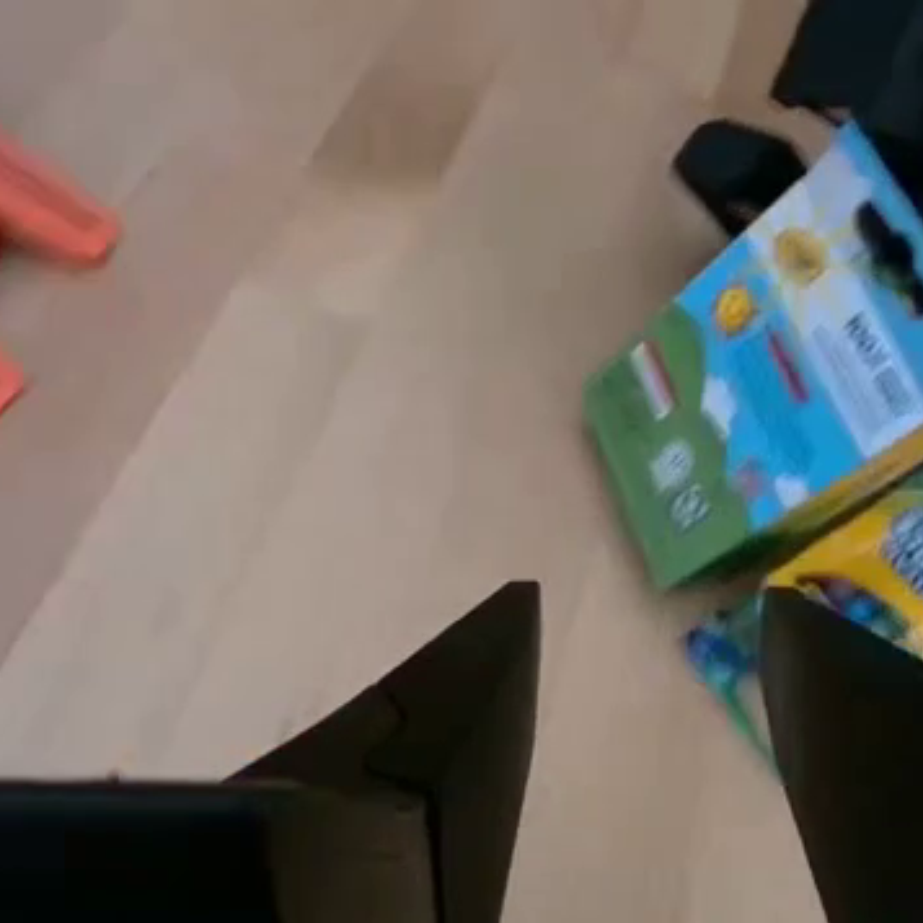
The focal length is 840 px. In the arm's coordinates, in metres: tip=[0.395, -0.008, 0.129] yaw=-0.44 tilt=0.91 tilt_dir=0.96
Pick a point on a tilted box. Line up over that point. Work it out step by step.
Tilted box: at (795, 363)
Spot straight below the gripper: (502, 800)
Error right in the image ≈ 0.059 m
Error up in the image ≈ 0.091 m
Image right, in the arm's axes = (cos(yaw), sin(yaw)) = (cos(-0.44), sin(-0.44)) = (0.905, -0.426)
Image up, in the arm's axes = (-sin(yaw), cos(yaw)) = (0.426, 0.905)
Move = error right * image right + error up * image up = 0.059 * (0.905, -0.426) + 0.091 * (0.426, 0.905) = (0.092, 0.057) m
New position = tip + move = (0.395, -0.008) + (0.092, 0.057) = (0.487, 0.049) m
Length of the move = sqrt(0.092^2 + 0.057^2) = 0.108 m
Lined up before the move (within 0.02 m)? 0.108 >= 0.02, so no
